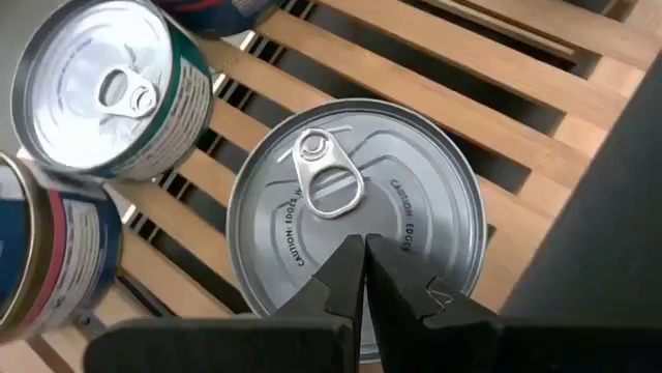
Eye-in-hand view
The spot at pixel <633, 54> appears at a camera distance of twelve centimetres.
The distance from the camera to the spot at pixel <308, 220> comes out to eleven centimetres.
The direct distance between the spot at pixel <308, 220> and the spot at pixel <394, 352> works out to five centimetres.
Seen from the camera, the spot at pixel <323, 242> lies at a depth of eleven centimetres.
